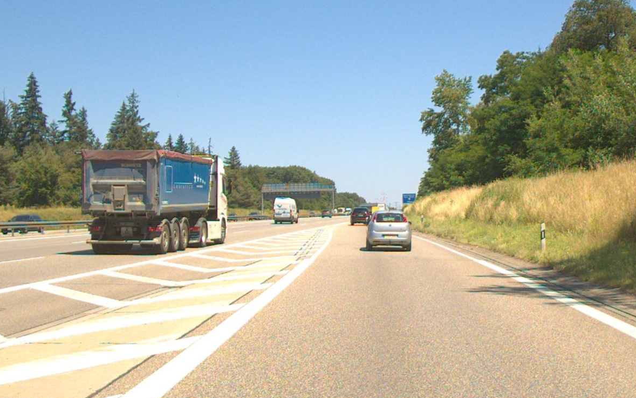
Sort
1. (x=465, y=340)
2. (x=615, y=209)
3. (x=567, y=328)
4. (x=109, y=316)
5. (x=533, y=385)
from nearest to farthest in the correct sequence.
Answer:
(x=533, y=385), (x=465, y=340), (x=567, y=328), (x=109, y=316), (x=615, y=209)

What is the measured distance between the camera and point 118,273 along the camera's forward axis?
2186 cm

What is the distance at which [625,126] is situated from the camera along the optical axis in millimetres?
49675

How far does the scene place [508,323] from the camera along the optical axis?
467 inches

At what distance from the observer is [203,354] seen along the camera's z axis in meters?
9.55

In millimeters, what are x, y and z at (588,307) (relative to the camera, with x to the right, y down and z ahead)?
(4328, 1661, 13627)

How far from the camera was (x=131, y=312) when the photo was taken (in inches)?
531

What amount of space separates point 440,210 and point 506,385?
2383 inches

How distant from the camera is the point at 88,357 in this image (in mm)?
9382

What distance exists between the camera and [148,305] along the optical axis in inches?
571

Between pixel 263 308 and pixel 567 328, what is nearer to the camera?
pixel 567 328

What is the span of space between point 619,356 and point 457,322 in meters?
3.45

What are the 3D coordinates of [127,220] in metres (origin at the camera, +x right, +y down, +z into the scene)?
(-6.09, 0.66, 28.72)

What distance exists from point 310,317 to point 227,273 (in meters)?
9.03

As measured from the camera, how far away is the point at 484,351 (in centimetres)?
943

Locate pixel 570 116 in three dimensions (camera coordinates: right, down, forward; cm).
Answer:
(1783, -555, 6039)

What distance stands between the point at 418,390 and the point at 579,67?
6456 cm

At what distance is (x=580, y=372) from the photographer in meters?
8.06

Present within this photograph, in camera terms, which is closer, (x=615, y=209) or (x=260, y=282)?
(x=260, y=282)

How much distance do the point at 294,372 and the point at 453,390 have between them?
172cm

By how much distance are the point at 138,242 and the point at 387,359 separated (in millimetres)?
20933

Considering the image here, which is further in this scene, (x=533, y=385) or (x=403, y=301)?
(x=403, y=301)

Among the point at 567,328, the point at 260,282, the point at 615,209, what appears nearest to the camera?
the point at 567,328
